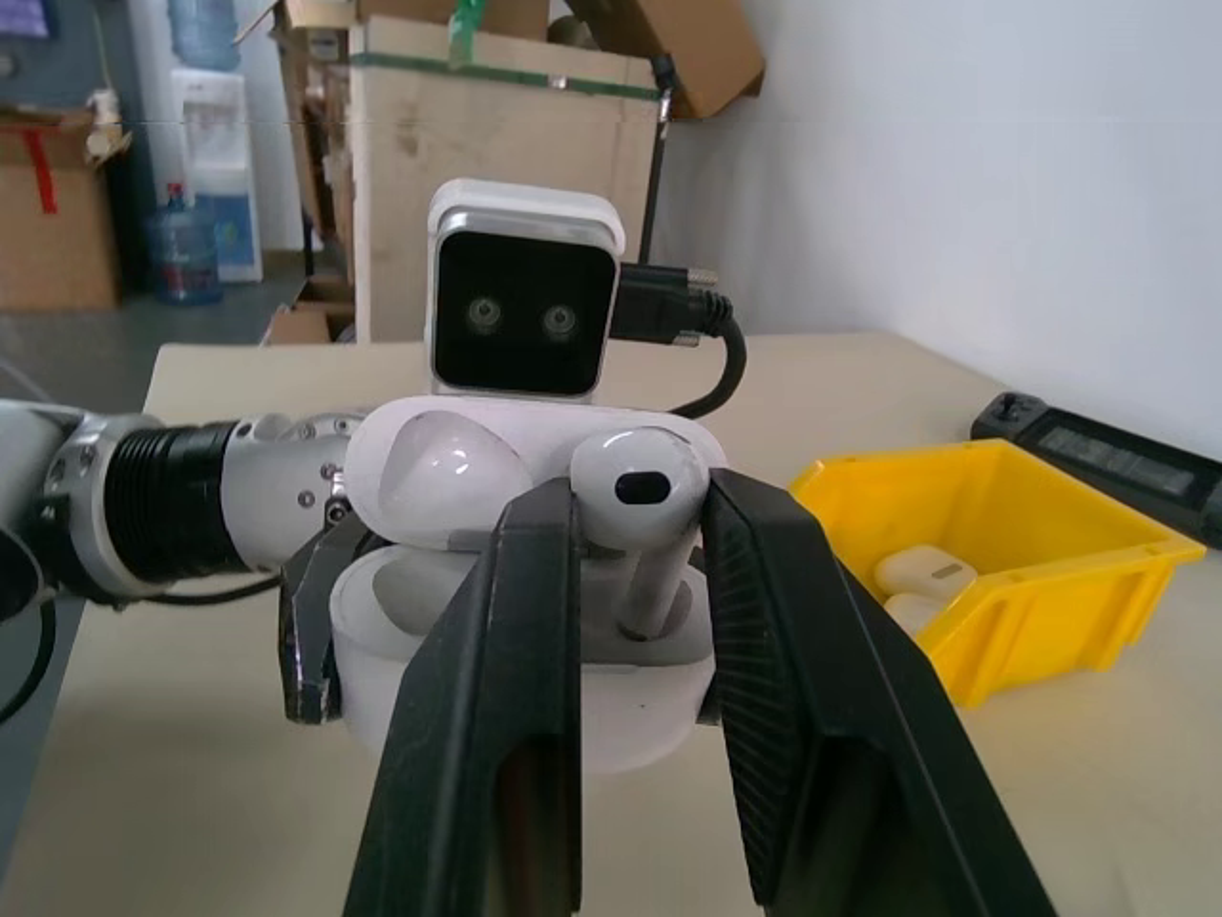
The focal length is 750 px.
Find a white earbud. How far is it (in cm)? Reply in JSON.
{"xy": [638, 478], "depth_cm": 9.6}
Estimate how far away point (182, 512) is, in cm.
25.9
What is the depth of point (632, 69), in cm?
109.7
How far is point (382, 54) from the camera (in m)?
0.958
